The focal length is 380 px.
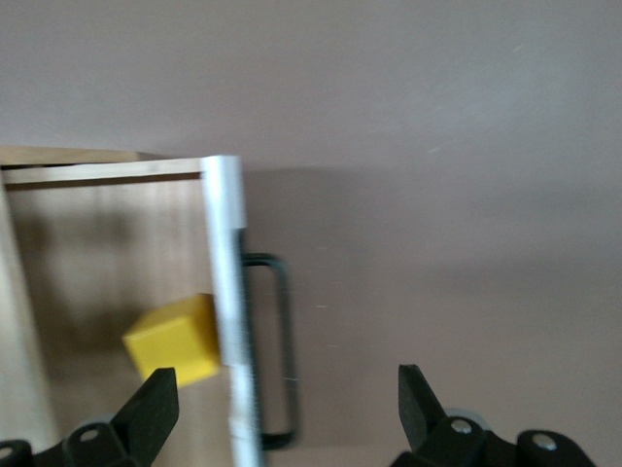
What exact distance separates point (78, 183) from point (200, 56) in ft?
0.651

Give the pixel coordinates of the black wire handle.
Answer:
[289,351]

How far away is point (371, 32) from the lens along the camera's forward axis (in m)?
0.395

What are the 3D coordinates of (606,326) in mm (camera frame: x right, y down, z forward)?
(359, 112, 456)

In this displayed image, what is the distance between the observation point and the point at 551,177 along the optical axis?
0.422 metres

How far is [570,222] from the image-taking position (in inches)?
17.01

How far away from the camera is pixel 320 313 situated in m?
0.455

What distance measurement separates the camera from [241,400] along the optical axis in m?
0.279

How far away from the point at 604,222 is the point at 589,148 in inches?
3.47

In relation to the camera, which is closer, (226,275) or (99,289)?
(226,275)

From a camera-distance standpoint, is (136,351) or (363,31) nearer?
(136,351)

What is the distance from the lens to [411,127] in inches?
16.27

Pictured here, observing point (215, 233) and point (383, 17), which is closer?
point (215, 233)

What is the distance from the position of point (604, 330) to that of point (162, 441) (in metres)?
0.525

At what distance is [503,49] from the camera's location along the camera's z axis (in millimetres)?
397

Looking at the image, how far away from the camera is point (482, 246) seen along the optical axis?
438 mm

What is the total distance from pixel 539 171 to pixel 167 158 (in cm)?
41.9

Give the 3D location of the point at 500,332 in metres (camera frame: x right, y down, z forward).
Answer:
(0.229, 0.119, 0.459)
